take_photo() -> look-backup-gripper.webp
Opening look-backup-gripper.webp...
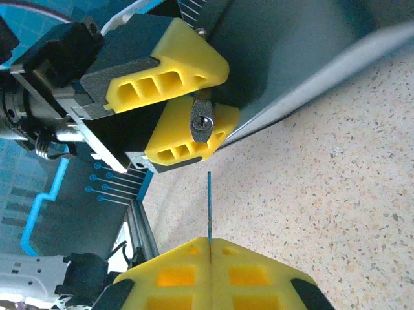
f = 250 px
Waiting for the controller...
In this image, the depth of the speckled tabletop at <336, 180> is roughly 215 mm.
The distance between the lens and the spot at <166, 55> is 117 mm.
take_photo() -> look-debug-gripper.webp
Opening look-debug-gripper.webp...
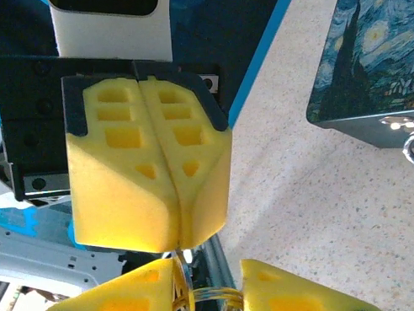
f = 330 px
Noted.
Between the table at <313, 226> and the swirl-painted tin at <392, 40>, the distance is 197 mm.
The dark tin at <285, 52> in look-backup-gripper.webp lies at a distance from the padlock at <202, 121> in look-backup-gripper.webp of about 55 mm.
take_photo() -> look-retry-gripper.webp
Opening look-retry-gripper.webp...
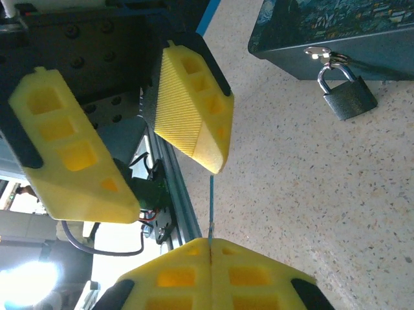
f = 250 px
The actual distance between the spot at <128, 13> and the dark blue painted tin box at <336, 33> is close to 134 mm.
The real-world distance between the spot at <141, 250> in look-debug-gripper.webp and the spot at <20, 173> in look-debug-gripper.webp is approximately 90 mm.
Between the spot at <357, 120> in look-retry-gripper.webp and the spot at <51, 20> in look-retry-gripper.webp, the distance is 228 mm.
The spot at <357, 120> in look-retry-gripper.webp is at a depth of 218 mm.
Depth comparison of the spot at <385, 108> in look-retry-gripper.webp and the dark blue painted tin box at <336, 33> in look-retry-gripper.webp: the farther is the spot at <385, 108> in look-retry-gripper.webp.
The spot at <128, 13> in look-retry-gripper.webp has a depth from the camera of 121 mm.
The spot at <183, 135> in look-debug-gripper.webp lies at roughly 102 mm from the camera.
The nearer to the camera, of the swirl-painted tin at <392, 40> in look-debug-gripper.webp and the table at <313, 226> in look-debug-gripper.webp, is the swirl-painted tin.
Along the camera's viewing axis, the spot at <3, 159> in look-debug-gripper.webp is 257 mm out.
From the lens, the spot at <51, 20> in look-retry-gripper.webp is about 102 mm away.
